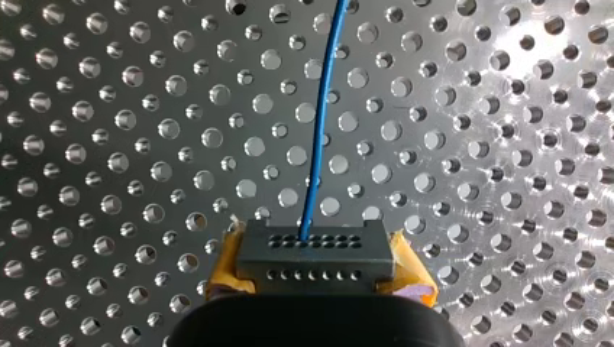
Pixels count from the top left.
[INFO] the surface at x=49, y=64 minus the dark connector @ x=316, y=252 depth (cm): 8.2
[INFO] farther of the surface at x=74, y=96 and the surface at x=304, y=304: surface at x=74, y=96
[INFO] depth to the perforated desk @ x=107, y=109 (cm): 20.0
[INFO] the surface at x=51, y=44 camera range (cm): 19.8
[INFO] spatial distance the surface at x=338, y=177 to the perforated desk @ x=107, y=109 (cm): 11.0
[INFO] sensor-to-surface at x=472, y=140 distance (cm): 20.0
